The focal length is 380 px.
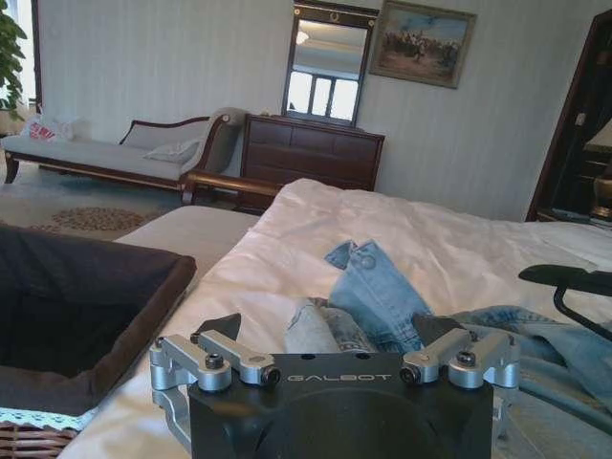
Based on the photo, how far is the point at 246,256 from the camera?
27.65 inches

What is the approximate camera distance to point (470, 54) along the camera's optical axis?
333.0cm

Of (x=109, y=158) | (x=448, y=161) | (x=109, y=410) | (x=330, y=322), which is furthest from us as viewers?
(x=448, y=161)

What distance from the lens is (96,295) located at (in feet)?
1.972

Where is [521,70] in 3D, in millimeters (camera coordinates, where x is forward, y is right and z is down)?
(3340, 1899, -1458)

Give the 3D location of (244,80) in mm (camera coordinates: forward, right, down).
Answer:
(3499, -598, -1424)

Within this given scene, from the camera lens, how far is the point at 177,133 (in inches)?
137.09

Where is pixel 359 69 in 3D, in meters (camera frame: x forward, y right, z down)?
(3.387, 0.455, -1.481)

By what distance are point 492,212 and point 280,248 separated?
3.479 metres

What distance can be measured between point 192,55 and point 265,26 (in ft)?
2.379

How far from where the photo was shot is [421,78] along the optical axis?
3399 mm

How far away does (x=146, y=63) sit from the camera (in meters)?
3.510

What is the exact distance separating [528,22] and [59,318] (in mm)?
4014

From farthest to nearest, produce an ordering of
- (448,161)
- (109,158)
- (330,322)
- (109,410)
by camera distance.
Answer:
1. (448,161)
2. (109,158)
3. (330,322)
4. (109,410)

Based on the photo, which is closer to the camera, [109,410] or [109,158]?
[109,410]

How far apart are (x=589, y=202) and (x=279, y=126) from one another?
276.5cm

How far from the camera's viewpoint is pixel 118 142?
371.7 centimetres

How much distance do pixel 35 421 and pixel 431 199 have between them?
3.712m

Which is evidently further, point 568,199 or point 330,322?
point 568,199

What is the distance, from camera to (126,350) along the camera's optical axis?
0.372 meters

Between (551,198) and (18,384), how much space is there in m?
4.046

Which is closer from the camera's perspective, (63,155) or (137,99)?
(63,155)

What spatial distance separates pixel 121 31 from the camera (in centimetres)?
344.7
